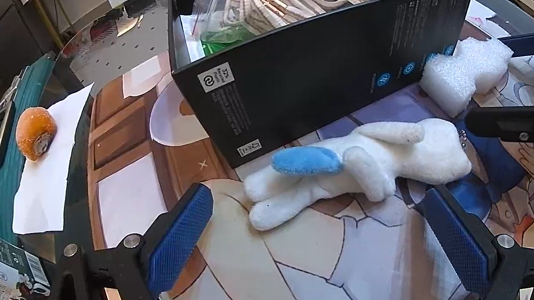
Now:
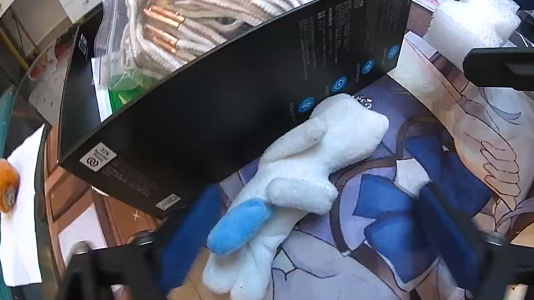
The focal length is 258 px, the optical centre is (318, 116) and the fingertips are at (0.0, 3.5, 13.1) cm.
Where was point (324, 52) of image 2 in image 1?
[406, 36]
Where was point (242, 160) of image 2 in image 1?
[322, 121]
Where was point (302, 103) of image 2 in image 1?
[381, 77]
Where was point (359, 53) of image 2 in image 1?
[428, 45]
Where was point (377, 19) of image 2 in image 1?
[444, 19]
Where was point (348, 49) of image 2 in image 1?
[421, 39]
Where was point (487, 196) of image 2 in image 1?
[522, 175]
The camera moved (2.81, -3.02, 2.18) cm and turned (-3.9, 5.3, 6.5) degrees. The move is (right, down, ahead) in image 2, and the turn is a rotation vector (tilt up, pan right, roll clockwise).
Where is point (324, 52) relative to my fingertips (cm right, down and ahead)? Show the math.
Match in image 1: (406, 36)
Lens distortion: too large to triangulate
Depth by eye ≈ 11.1 cm
Right of the camera = (x - centre x) · depth / focal length = (324 - 318) · 11.1 / 258 = 0.3 cm
Down from the camera = (y - centre y) · depth / focal length = (52 - 116) · 11.1 / 258 = -2.8 cm
Offset = (right, down, depth) - fingertips = (0.3, -2.8, 11.1) - (0.0, 3.5, 13.1) = (0.3, -6.3, -2.0) cm
Would the fingertips close on that exact spot? no
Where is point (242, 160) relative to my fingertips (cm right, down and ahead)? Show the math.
Match in image 1: (322, 121)
Lens distortion: small
Corrected for the turn = (322, 121) rotated by (3.9, -5.3, -6.5) degrees = (298, 104)
Shift in x = 298 - 242 = 56 px
Pixels from centre = 298 - 318 = -20 px
Depth = (focal length · move right - pixels from centre · move ahead) / shift = (258 · 2.81 - (-20) · 2.18) / 56 = (724.98 - (-43.6)) / 56 = 768.58 / 56 = 13.7 cm
Right of the camera ≈ -4.2 cm
Down from the camera ≈ 2.5 cm
Offset = (right, down, depth) - fingertips = (-4.2, 2.5, 13.7) - (0.0, 3.5, 13.1) = (-4.2, -1.0, 0.6) cm
Would the fingertips close on that exact spot? maybe
